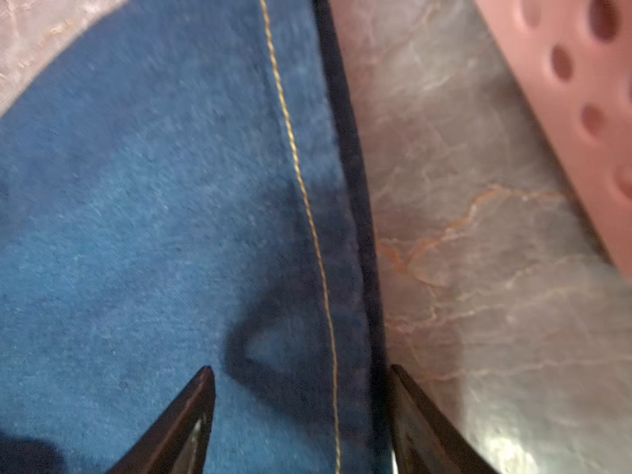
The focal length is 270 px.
line length the spot at pixel (124, 127) to the basket wall at (598, 103): 141 millimeters.
lens-to-spot at pixel (429, 346) distance: 99 millimeters.
lens-to-spot at pixel (113, 269) distance: 107 millimeters.
camera distance difference the spot at pixel (522, 242) vs the basket wall at (598, 103): 29 millimeters.
